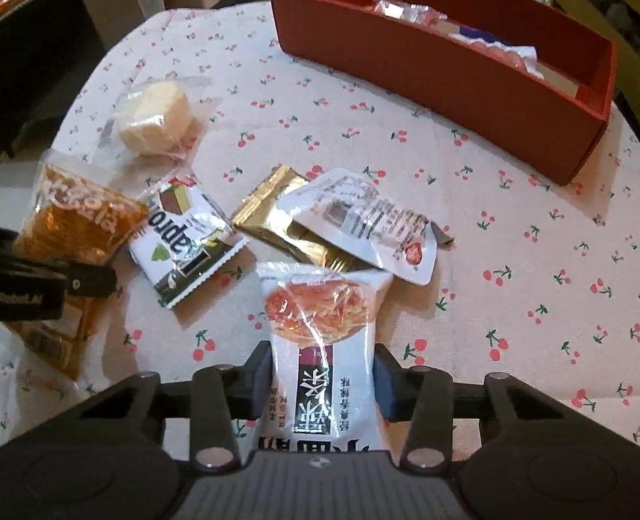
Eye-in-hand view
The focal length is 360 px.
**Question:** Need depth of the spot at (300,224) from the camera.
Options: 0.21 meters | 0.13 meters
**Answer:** 0.21 meters

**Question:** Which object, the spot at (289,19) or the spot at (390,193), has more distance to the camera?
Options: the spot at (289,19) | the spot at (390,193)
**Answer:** the spot at (289,19)

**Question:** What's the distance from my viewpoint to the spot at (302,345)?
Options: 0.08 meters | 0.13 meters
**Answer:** 0.13 meters

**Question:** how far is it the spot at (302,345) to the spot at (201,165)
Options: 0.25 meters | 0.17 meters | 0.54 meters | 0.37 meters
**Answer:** 0.17 meters

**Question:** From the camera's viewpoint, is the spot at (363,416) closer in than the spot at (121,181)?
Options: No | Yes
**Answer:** Yes

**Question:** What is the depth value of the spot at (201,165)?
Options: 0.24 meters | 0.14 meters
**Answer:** 0.24 meters

